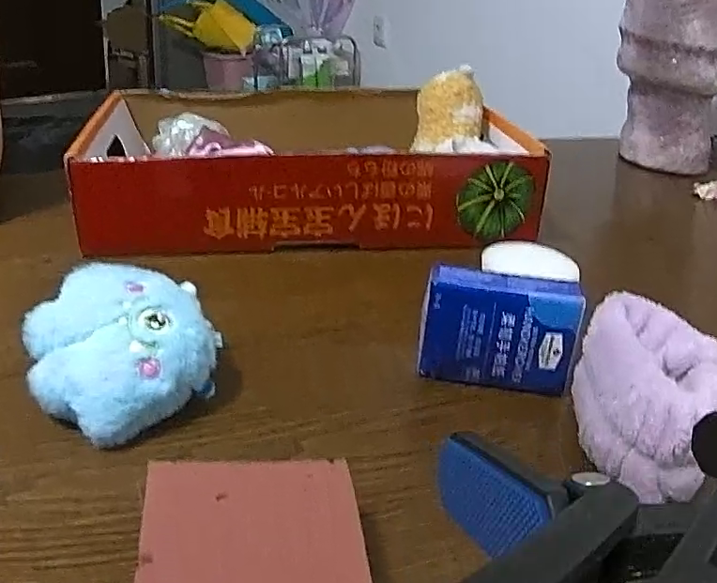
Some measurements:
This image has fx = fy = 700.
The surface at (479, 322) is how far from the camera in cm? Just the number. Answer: 32.9
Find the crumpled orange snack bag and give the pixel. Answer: no crumpled orange snack bag in this image
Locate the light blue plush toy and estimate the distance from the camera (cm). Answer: (122, 352), 29.1 centimeters
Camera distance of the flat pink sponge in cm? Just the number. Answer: 20.8
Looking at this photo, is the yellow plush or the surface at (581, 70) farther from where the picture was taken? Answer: surface at (581, 70)
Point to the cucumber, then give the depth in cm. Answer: not in this picture
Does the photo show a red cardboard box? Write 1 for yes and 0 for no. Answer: 1
